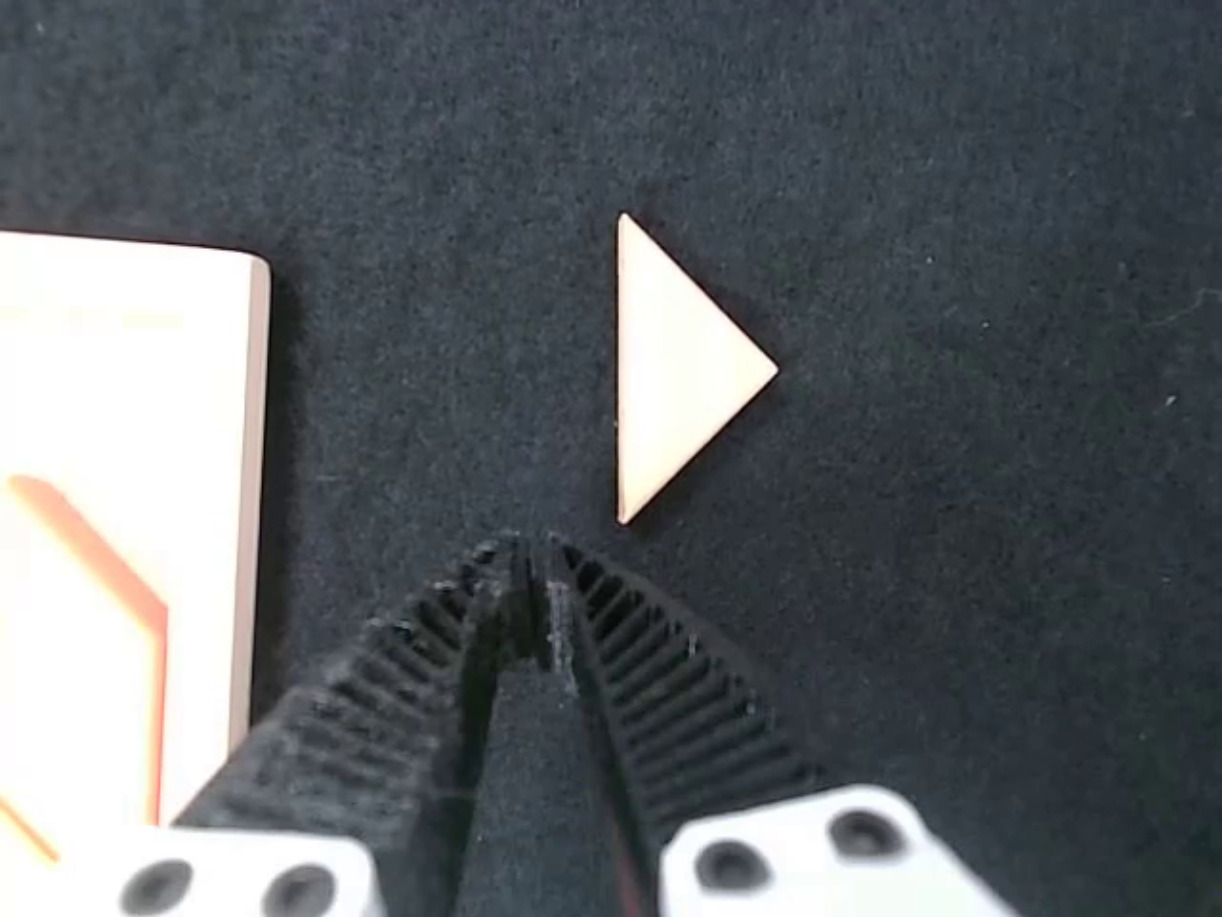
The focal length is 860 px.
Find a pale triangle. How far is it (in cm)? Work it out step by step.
Location: (678, 362)
Endpoints: (617, 369), (778, 369)
Span in pixels = 778 - 617 = 161 px
Real span: about 2.6 cm
Distance from the camera = focal length * real span / span in pixels = 860 * 2.6 / 161 = 13.9 cm
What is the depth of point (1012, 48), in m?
0.147
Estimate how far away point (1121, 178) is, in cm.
14.9
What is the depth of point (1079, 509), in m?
0.150
